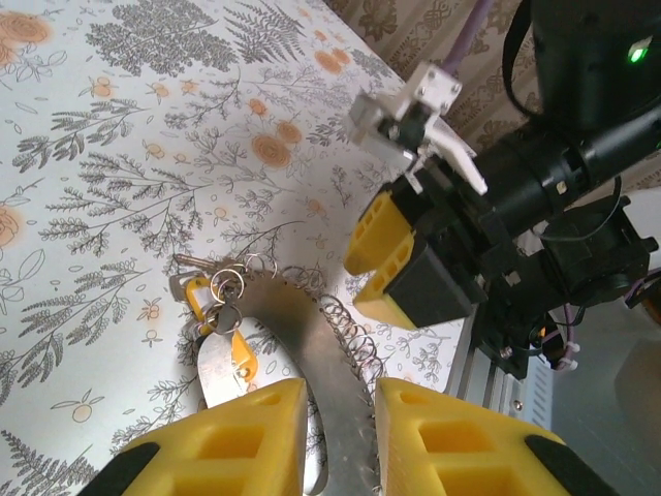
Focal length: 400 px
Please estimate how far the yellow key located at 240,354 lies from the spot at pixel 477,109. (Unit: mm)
I'd say 587 mm.

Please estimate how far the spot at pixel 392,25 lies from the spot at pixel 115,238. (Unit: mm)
I'd say 583 mm.

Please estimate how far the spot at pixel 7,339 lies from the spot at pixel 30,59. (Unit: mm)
I'd say 207 mm.

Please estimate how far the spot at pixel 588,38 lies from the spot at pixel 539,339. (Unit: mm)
I'd say 391 mm.

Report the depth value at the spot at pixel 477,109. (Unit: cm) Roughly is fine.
I'd estimate 67 cm.

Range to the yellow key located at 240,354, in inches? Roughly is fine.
That's 10 in.

